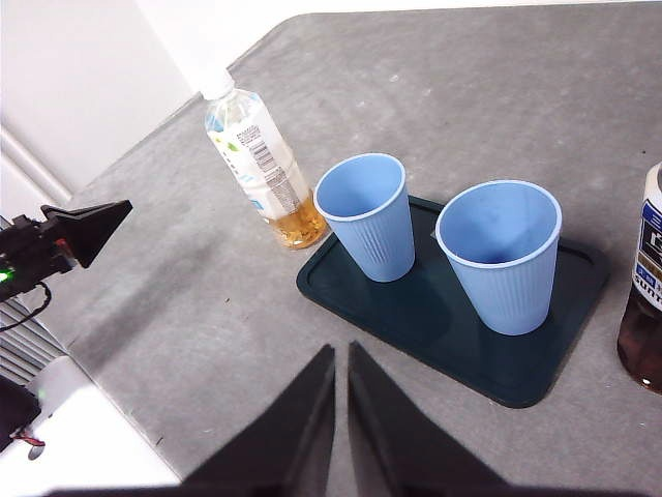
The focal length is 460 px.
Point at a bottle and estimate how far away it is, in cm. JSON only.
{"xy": [240, 126], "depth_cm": 42.5}
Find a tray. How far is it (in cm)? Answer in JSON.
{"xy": [421, 313], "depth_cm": 42.9}
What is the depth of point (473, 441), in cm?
34.8
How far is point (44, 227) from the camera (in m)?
0.45
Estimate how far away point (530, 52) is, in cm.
63.5
